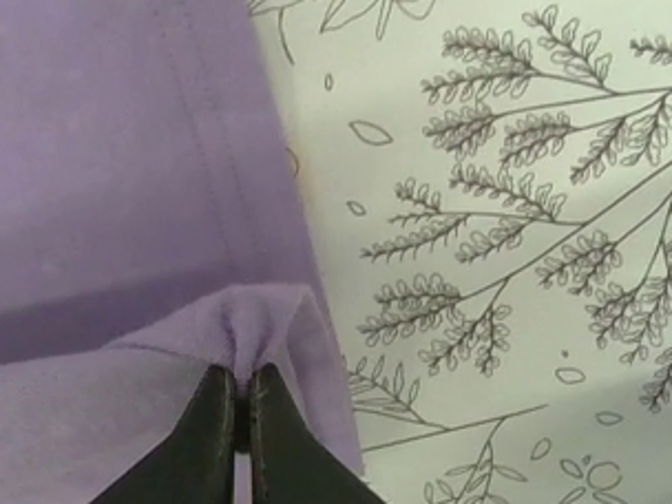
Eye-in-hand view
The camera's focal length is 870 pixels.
Please report the distance between the lens and the spot at pixel column 631, row 58. Use metres. Number only.
0.196
Please report the distance between the lens and the spot at pixel column 509, row 195. Use metres. Number only.
0.204
Please report the distance between the lens and the spot at pixel column 354, row 113. Use metres. Number only.
0.198
